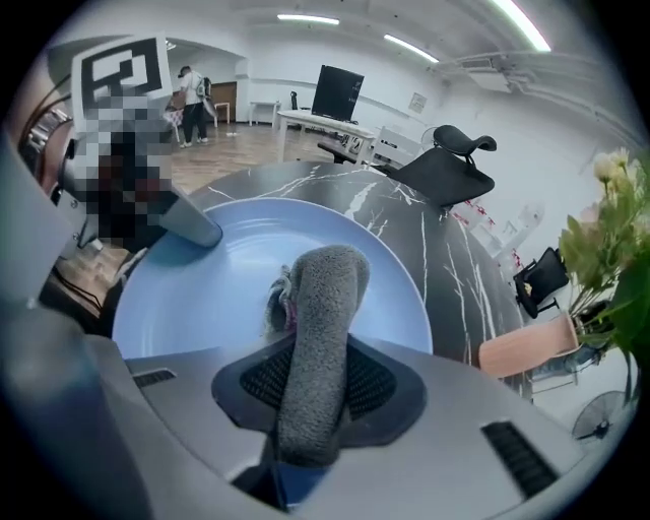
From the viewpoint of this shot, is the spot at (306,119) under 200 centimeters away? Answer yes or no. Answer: Yes
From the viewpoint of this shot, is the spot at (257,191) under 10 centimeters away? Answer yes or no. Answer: No
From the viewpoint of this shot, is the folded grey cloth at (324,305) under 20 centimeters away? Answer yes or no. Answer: Yes
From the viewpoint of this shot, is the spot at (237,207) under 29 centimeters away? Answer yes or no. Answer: Yes
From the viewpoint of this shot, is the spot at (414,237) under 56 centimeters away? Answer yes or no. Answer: Yes
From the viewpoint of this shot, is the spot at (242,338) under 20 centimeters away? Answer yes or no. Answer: Yes
